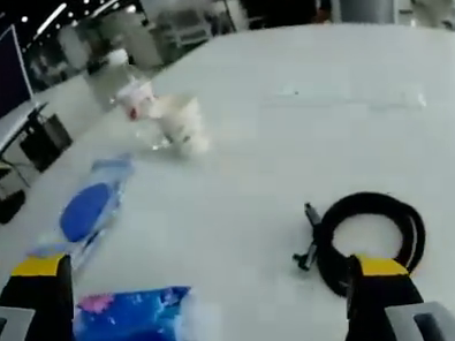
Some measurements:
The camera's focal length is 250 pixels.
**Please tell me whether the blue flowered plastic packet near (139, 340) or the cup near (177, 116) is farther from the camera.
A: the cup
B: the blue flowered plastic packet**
A

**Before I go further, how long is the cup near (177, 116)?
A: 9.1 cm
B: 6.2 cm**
A

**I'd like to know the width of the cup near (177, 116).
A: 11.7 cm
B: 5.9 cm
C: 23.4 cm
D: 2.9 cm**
B

